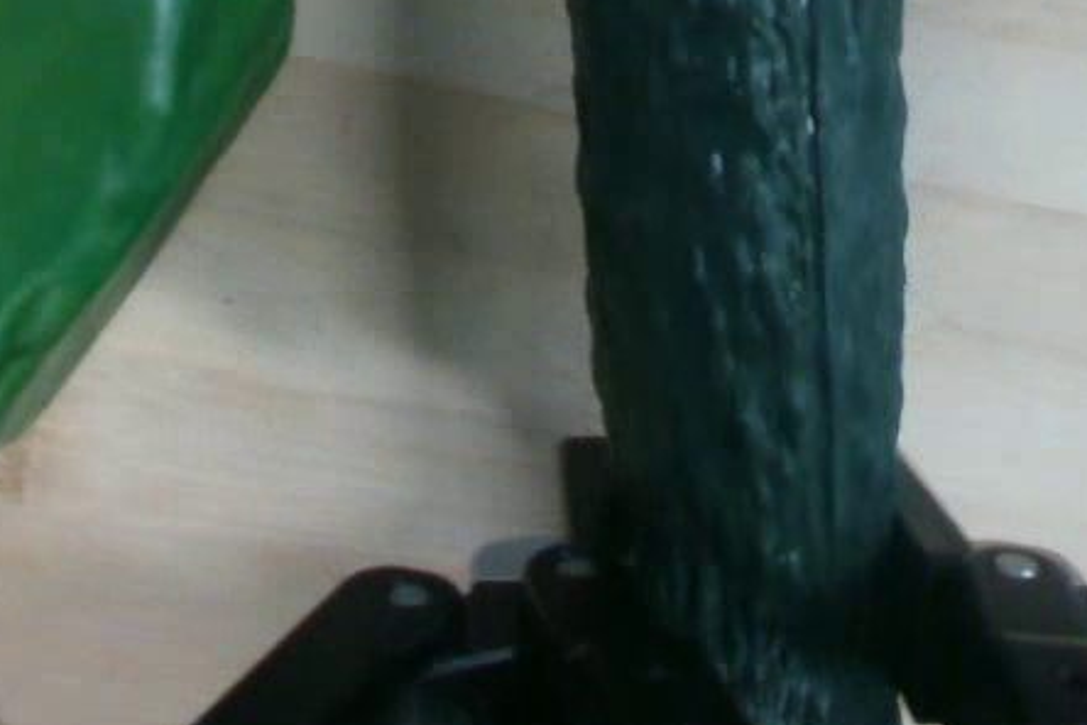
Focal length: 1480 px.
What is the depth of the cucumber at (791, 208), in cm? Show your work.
Actual span ≈ 3.2 cm
Endpoints: (581, 208), (907, 208)
Span in the image = 907 − 581 = 326 px
Distance from the camera = focal length × actual span ÷ span in the image = 1480 × 3.2 ÷ 326 = 14.5 cm
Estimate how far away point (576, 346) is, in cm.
23.6
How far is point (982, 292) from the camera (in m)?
0.245
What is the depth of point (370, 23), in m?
0.225
